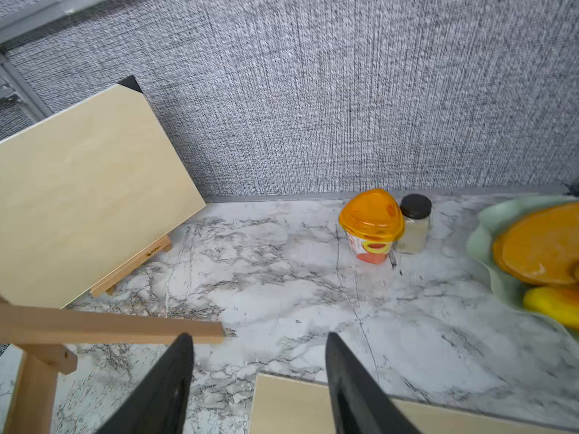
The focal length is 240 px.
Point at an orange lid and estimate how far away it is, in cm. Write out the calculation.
Position in the image: (370, 216)
Opposite edges: (371, 190), (371, 240)
Size in pixels = 240 - 190 = 50 px
True size ≈ 8.3 cm
Distance from the camera = focal length · true size / size in pixels = 240 · 8.3 / 50 = 39.8 cm
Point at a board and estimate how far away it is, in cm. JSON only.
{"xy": [47, 210], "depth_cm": 45.3}
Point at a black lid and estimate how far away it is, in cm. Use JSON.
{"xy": [416, 205], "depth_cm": 39.3}
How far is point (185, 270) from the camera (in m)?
0.59
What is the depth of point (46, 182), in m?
0.44
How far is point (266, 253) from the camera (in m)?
0.55
